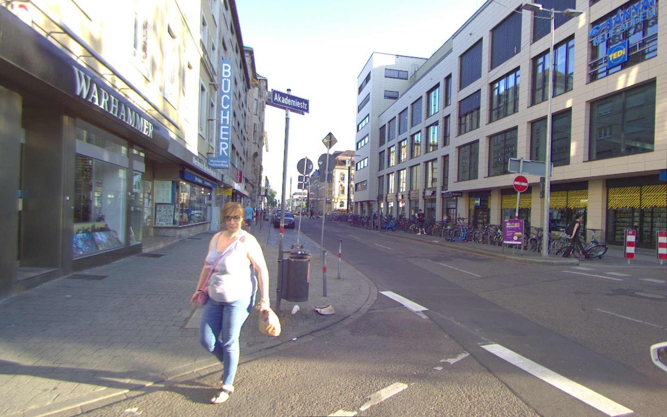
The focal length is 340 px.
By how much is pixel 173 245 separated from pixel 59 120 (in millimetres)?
6496

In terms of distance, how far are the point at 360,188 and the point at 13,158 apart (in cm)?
6605

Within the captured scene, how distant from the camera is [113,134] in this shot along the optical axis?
8278 millimetres

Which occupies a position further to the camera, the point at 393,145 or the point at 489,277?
the point at 393,145

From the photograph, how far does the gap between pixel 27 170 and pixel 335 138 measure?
24.7 ft

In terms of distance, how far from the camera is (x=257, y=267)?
8482 millimetres

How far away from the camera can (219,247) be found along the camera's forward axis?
285 cm

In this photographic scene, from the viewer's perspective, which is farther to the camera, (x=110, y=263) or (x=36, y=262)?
(x=110, y=263)

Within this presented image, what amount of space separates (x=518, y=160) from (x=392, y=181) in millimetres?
30369

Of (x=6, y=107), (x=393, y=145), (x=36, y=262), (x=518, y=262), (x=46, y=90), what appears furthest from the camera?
(x=393, y=145)

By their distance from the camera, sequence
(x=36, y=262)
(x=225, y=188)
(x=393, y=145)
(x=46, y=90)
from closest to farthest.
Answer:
1. (x=46, y=90)
2. (x=36, y=262)
3. (x=225, y=188)
4. (x=393, y=145)

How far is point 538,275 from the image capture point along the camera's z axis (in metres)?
8.85

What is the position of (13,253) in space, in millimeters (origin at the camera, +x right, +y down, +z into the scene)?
(-5607, 708, 5938)

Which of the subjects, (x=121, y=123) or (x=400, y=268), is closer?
(x=121, y=123)

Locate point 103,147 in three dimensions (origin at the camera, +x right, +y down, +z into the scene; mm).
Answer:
(-5909, -1562, 8687)

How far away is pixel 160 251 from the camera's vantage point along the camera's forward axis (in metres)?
10.2

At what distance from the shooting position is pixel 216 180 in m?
23.2

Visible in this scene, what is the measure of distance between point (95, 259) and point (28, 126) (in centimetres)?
297

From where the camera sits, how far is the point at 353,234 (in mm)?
21607

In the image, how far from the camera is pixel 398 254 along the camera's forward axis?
12300mm

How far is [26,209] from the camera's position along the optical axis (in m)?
6.00

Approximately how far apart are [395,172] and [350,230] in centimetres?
3101

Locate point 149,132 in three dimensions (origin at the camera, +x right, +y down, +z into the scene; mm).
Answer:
(-4824, -1944, 8823)
